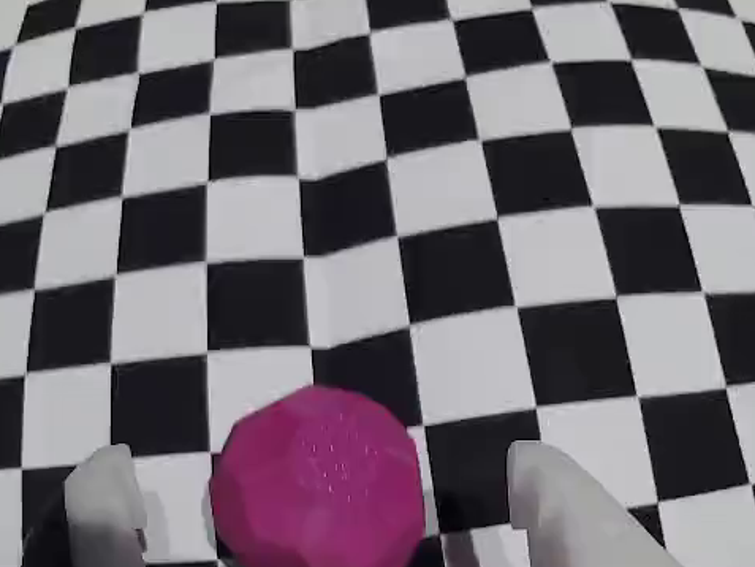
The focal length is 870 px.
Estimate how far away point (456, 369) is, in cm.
15.9
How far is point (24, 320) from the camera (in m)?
0.17
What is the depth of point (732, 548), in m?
0.15
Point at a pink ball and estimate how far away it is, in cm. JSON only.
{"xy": [317, 502], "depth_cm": 11.9}
